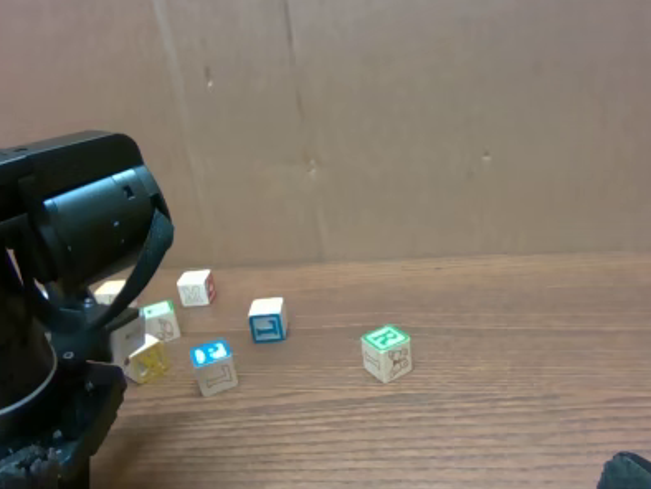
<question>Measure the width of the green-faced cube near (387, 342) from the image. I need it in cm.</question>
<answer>About 3.5 cm across.</answer>
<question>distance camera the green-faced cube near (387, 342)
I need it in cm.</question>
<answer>Around 41.7 cm.</answer>
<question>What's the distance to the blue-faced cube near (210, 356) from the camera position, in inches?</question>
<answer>The camera is 17.1 in from the blue-faced cube near (210, 356).</answer>
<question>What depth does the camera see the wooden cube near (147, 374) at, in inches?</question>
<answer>Close to 18.2 in.</answer>
